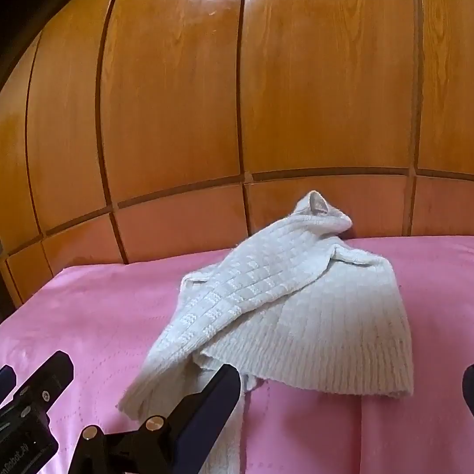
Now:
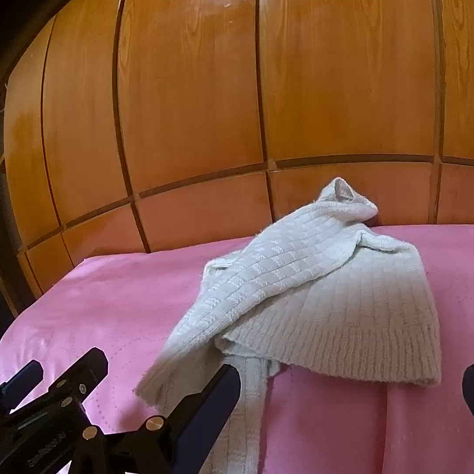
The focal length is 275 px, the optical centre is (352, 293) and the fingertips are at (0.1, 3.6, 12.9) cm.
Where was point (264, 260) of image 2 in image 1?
[239, 276]
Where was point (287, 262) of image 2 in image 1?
[262, 277]
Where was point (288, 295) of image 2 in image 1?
[264, 310]
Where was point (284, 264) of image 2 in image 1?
[259, 279]
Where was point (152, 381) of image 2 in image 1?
[134, 397]
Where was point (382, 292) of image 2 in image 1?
[355, 306]
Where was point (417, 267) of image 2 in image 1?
[390, 281]
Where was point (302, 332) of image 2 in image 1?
[277, 347]
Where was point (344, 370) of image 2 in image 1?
[318, 384]
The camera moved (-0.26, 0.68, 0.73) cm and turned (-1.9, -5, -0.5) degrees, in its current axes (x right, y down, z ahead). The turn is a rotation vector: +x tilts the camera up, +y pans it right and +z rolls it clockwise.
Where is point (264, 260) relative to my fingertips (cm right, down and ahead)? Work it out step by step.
Match in image 1: (239, 276)
Lens distortion: small
Corrected for the turn = (239, 276) rotated by (1.9, 5, 0.5) degrees = (266, 267)
Parallax in y = 267 - 260 = 7 px, too small to triangulate
Depth by eye ≈ 31.9 cm
Right of the camera ≈ -10.7 cm
Down from the camera ≈ -4.0 cm
Offset = (right, down, depth) - fingertips = (-10.7, -4.0, 31.9) - (0.1, 3.6, 12.9) = (-10.8, -7.6, 19.0) cm
Between the fingers? no
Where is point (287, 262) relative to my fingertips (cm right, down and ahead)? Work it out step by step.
Match in image 1: (262, 277)
Lens distortion: small
Corrected for the turn = (262, 277) rotated by (1.9, 5, 0.5) degrees = (288, 268)
Parallax in y = 268 - 262 = 6 px, too small to triangulate
Depth by eye ≈ 34.1 cm
Right of the camera ≈ -8.3 cm
Down from the camera ≈ -3.9 cm
Offset = (right, down, depth) - fingertips = (-8.3, -3.9, 34.1) - (0.1, 3.6, 12.9) = (-8.4, -7.5, 21.2) cm
Between the fingers? no
